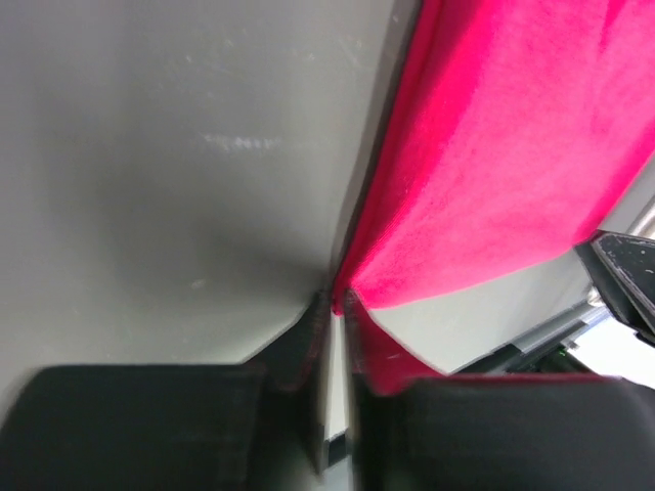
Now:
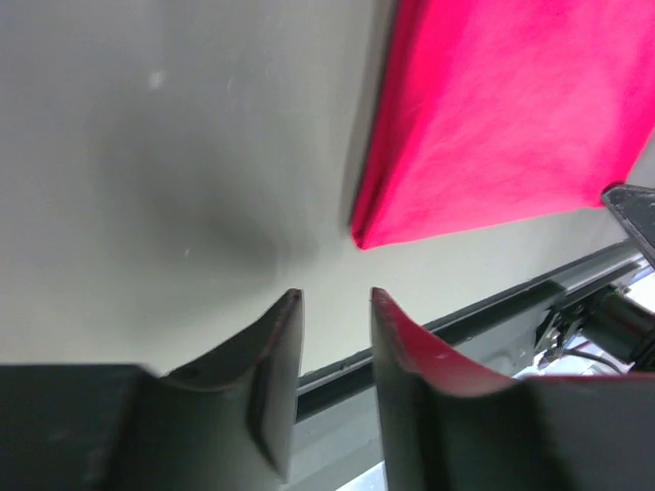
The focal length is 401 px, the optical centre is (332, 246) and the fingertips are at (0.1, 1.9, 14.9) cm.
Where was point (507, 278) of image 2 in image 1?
[477, 345]
